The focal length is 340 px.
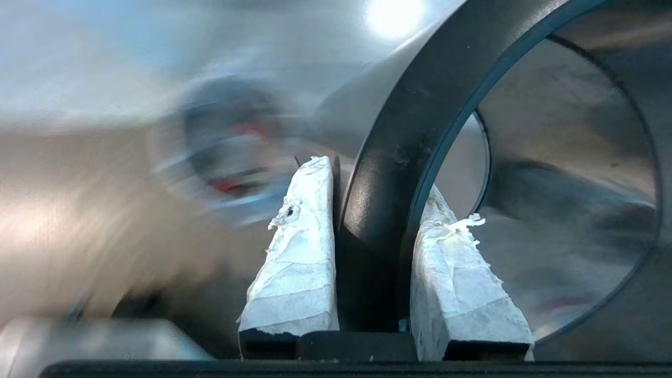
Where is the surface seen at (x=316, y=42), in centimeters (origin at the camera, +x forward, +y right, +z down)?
(85.2, -5.2, -37.2)

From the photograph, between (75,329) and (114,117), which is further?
(114,117)

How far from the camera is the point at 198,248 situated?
79.0cm

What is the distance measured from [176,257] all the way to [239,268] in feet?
0.47

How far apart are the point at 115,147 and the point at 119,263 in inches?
10.56

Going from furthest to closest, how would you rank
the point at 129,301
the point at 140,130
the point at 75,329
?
1. the point at 140,130
2. the point at 129,301
3. the point at 75,329

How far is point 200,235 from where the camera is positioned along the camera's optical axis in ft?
2.60

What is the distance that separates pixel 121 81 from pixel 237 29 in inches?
11.69

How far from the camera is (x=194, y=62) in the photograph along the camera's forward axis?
806 millimetres

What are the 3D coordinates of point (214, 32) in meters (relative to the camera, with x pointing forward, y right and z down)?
(0.817, -0.297, -0.382)

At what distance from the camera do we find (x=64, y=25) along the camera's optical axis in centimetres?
77.5

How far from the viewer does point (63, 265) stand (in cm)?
75.3

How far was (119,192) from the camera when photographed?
77.3 centimetres

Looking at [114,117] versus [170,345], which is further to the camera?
[114,117]

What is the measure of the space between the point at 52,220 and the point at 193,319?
386 millimetres

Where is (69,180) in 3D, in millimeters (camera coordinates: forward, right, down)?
(761, -610, -23)

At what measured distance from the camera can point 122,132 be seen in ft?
2.56

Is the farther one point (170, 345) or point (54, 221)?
point (54, 221)

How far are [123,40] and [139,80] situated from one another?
0.10 meters

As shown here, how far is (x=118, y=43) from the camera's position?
2.584ft

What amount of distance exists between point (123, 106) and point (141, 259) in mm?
357

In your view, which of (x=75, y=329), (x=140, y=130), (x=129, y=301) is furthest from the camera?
(x=140, y=130)

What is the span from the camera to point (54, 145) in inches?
29.93
